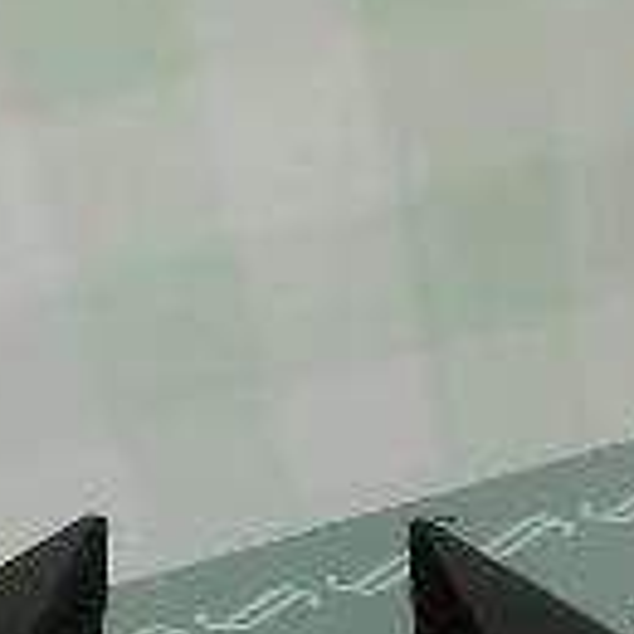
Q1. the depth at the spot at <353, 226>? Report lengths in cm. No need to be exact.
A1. 28 centimetres

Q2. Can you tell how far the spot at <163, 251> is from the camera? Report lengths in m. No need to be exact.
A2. 0.27 metres

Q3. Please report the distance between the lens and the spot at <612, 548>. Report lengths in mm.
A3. 314 millimetres

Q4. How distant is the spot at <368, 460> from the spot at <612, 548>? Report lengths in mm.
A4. 73 millimetres

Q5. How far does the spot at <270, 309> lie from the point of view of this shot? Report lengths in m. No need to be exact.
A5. 0.28 metres

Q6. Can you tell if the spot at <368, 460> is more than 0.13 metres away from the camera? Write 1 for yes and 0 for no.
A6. 1

